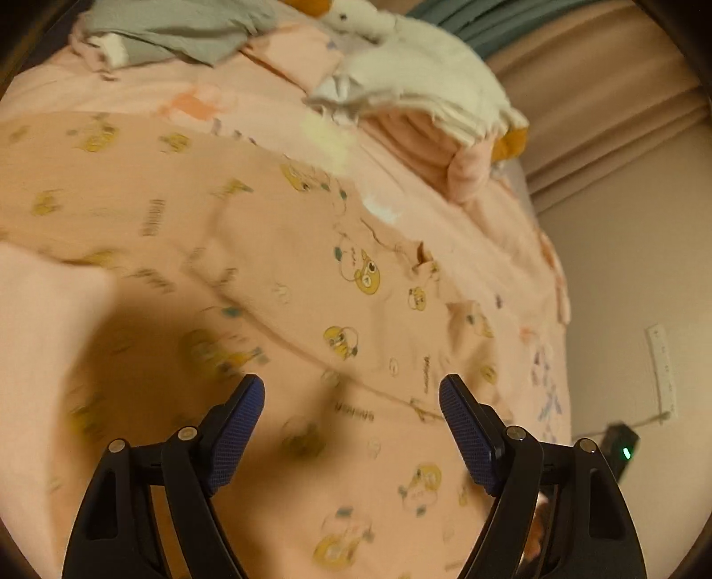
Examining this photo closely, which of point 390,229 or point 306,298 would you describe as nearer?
point 306,298

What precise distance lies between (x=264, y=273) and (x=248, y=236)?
29 millimetres

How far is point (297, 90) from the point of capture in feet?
0.903

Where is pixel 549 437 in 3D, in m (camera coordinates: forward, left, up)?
(0.413, -0.403, -0.273)

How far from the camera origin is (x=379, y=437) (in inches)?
6.84

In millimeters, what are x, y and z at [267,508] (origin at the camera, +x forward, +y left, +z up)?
(110, 47, -108)

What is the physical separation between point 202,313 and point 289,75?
0.342 metres

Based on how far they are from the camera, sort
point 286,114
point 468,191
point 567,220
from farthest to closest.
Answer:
1. point 567,220
2. point 468,191
3. point 286,114

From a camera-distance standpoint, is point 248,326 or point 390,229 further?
point 390,229

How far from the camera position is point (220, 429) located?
2.75 inches

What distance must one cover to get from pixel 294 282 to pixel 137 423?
0.432ft

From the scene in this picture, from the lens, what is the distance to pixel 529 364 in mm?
415

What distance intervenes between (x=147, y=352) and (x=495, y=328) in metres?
0.399

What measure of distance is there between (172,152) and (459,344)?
12.51 inches

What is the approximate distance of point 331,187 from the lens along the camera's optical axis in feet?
0.787

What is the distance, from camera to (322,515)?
4.95 inches

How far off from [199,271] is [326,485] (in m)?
0.145

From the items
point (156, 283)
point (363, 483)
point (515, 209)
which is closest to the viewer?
point (156, 283)

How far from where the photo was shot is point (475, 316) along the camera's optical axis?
0.277 meters

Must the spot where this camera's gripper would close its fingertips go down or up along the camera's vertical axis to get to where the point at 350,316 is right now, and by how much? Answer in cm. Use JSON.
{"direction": "up", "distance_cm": 2.7}

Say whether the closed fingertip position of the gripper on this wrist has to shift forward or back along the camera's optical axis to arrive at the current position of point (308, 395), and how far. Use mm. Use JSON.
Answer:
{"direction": "forward", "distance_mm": 24}

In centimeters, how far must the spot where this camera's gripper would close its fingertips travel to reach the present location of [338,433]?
5.3

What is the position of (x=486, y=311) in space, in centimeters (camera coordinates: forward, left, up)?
(35.8, -18.6, -0.9)

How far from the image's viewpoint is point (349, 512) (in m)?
0.136

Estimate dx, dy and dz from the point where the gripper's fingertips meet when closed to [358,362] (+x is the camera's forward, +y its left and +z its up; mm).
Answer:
(59, -2, -5)

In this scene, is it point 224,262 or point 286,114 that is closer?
point 224,262

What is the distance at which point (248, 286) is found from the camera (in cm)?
15.7
